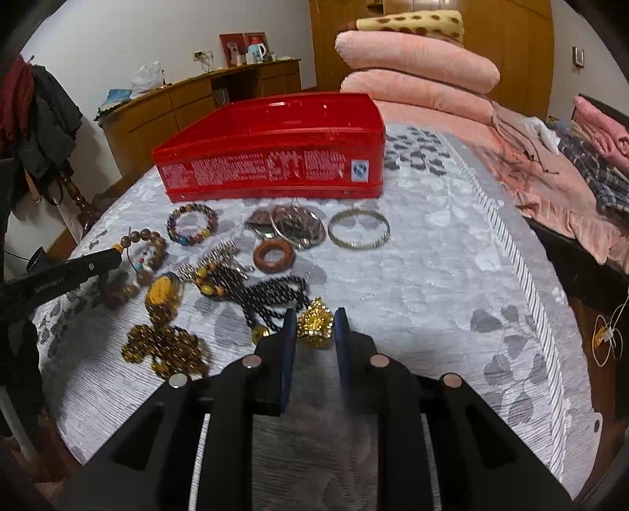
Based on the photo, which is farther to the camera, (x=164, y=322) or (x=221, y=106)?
(x=221, y=106)

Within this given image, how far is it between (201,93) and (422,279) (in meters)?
1.947

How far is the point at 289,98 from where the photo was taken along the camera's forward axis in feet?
1.121

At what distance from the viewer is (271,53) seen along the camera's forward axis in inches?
69.96

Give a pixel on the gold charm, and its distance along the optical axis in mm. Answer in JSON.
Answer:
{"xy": [315, 328], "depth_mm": 118}

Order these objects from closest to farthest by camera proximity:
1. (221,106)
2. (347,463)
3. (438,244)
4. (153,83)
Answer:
(347,463)
(438,244)
(153,83)
(221,106)

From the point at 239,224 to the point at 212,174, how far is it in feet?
0.211

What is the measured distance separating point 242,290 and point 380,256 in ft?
0.322

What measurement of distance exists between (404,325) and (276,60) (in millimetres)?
2794

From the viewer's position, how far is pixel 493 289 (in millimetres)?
139

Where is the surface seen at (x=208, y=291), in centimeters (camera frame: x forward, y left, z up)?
(14.0, 6.7, -2.1)

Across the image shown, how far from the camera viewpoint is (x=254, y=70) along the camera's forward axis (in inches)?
66.41

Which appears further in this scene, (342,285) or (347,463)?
(342,285)

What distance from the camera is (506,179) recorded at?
1.848 feet

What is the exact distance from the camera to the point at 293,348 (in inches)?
3.54

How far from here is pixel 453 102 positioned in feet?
2.138

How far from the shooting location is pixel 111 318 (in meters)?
0.140

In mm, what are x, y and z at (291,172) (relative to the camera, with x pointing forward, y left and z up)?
(208, 21, 77)
